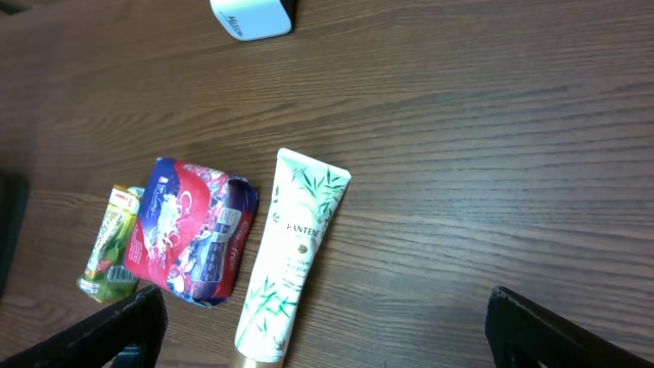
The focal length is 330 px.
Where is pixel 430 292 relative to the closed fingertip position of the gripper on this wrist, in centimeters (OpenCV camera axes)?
(9.2, 6.0, 19.0)

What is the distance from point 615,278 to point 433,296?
130 mm

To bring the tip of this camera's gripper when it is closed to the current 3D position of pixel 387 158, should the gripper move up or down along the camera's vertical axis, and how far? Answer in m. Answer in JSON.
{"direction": "up", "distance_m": 0.058}

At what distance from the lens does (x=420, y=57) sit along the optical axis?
33.5cm

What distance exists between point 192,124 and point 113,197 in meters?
0.130

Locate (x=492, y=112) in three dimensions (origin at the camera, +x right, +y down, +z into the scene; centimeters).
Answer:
(15.1, -6.3, 29.7)

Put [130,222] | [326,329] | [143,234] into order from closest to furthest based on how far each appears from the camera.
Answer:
[326,329] → [143,234] → [130,222]

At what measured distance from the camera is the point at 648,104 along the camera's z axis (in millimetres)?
255

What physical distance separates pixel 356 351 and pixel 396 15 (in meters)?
0.340

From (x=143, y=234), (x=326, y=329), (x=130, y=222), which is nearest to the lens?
(x=326, y=329)

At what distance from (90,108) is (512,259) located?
2.038ft

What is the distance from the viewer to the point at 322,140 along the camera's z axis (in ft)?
1.172

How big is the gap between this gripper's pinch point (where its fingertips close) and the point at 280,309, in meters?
0.204

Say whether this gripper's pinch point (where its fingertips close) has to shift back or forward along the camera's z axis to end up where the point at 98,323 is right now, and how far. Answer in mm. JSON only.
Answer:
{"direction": "back", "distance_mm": 25}

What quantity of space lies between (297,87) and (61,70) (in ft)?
1.634

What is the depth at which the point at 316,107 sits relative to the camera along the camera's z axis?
1.210ft

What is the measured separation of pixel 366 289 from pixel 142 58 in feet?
1.568

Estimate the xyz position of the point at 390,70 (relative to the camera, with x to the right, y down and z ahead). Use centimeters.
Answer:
(7.0, -11.7, 34.4)

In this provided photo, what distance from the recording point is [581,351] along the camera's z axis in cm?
6.0

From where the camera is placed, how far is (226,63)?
0.437 meters

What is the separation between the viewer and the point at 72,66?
22.89 inches

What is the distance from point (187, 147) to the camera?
0.431m

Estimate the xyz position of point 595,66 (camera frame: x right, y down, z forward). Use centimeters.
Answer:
(22.6, -9.6, 27.3)

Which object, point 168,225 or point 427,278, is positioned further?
point 168,225

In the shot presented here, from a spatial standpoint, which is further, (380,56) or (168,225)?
(380,56)

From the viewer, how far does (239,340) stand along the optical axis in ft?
0.947

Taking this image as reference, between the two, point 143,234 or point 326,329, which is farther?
point 143,234
